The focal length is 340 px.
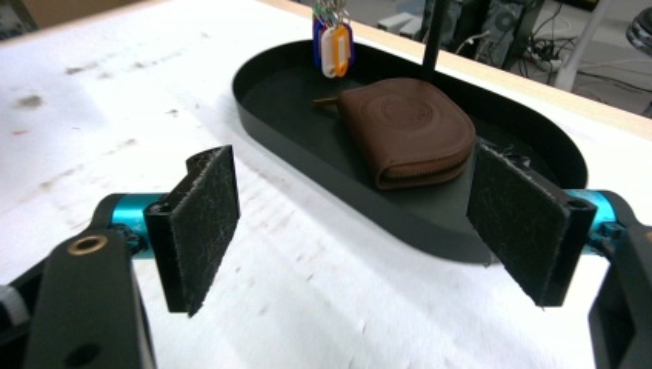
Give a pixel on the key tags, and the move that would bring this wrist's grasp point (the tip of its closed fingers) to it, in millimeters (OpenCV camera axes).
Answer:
(331, 48), offset (-3, -135, 202)

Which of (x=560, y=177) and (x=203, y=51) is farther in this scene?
(x=203, y=51)

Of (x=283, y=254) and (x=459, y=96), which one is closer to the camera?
(x=283, y=254)

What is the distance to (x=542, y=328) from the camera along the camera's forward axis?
0.576ft

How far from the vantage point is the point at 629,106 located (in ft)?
4.46

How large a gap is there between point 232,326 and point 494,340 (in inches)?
5.43

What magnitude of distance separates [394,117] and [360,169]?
0.05 m

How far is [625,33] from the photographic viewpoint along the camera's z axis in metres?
1.82

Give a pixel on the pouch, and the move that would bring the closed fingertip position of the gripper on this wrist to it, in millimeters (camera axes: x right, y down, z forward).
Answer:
(408, 131), offset (52, -45, 134)

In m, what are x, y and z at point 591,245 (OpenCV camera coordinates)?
(0.063, 0.014, 0.078)

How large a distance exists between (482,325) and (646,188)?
0.18m

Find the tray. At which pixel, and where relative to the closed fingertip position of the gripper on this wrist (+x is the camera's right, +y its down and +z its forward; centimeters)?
(429,223), offset (5.0, 1.6, 7.6)

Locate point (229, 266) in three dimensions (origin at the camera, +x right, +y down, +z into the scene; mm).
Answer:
(-59, 51, 205)

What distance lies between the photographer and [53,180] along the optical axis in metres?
0.26

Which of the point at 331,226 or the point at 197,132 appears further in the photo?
the point at 197,132

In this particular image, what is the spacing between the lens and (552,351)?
0.17m

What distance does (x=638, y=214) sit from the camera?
0.23m

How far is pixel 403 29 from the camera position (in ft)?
5.24

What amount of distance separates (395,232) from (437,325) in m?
0.06

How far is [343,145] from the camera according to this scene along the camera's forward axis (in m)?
0.28
